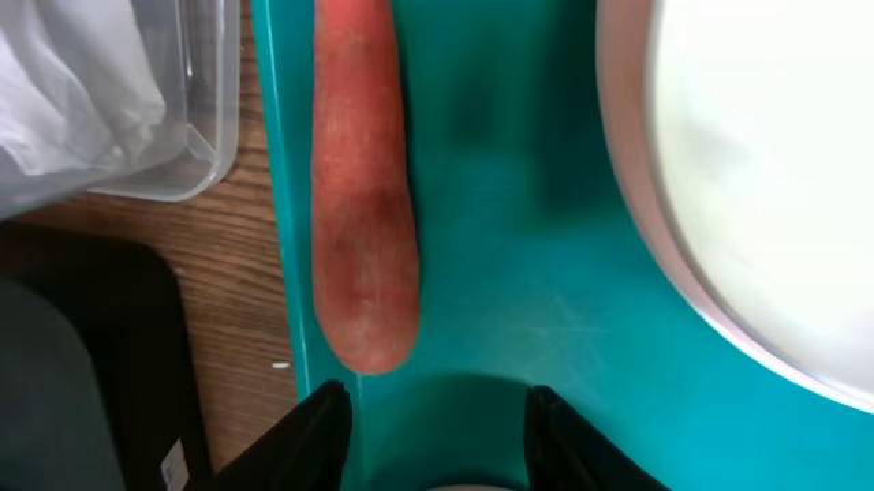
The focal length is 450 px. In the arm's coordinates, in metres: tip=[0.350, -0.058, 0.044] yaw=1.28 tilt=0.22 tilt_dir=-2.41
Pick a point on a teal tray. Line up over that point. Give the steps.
Teal tray: at (553, 307)
Going straight down, the gripper lands at: (463, 305)
Gap right in the picture ≈ 0.026 m
Gap up in the picture ≈ 0.003 m
Picture right, in the arm's axes = (cos(yaw), sin(yaw)) = (cos(1.28), sin(1.28)) = (0.287, 0.958)
Picture up, in the arm's axes = (-sin(yaw), cos(yaw)) = (-0.958, 0.287)
Move = gap right * picture right + gap up * picture up = 0.026 * (0.287, 0.958) + 0.003 * (-0.958, 0.287) = (0.005, 0.026) m
Goal = tip + move = (0.350, -0.058) + (0.005, 0.026) = (0.355, -0.032) m
Distance to move = sqrt(0.005^2 + 0.026^2) = 0.026 m
Already lined up (within 0.02 m)? 0.026 >= 0.02, so no
